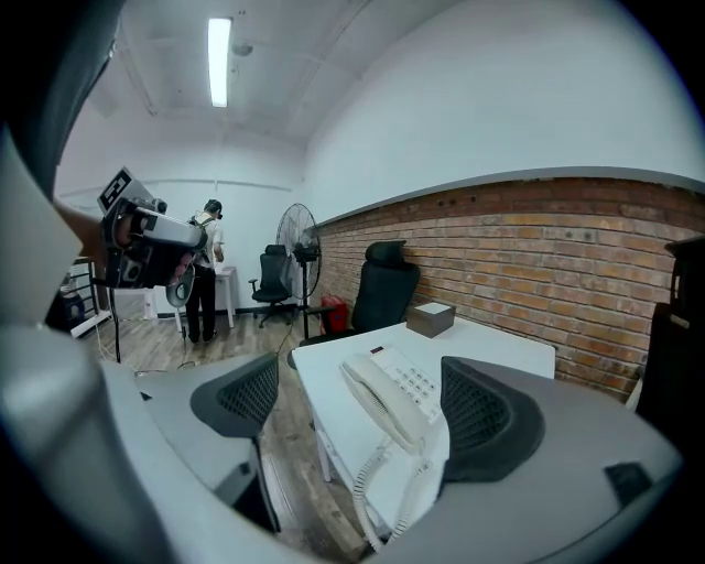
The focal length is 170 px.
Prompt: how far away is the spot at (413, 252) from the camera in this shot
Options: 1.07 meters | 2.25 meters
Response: 1.07 meters

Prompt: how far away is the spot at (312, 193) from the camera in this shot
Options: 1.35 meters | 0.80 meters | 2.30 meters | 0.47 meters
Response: 2.30 meters

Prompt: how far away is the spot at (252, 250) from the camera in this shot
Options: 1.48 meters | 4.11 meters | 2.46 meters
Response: 2.46 meters

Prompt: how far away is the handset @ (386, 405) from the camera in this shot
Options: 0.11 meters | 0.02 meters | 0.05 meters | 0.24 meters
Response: 0.24 meters

